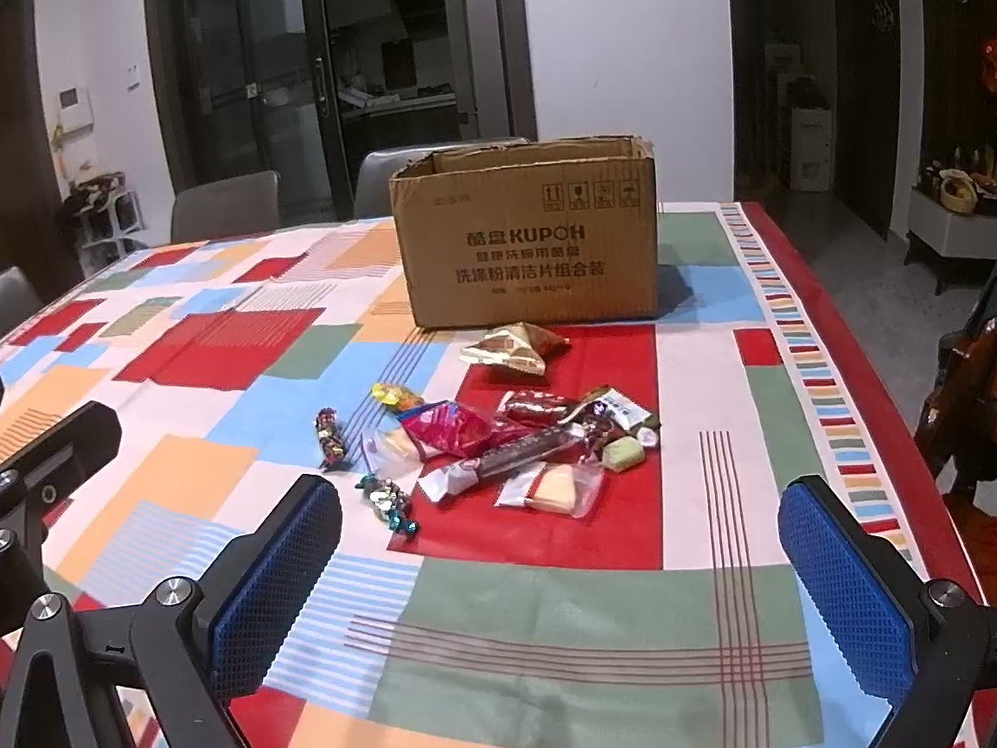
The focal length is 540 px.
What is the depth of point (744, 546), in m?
0.263
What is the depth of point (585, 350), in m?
0.460
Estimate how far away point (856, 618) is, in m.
0.069
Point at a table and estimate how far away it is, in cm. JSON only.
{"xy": [570, 657], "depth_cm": 21.6}
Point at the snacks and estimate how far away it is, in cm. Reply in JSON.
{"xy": [521, 456], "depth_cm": 32.9}
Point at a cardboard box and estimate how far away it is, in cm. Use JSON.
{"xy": [527, 233], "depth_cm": 45.8}
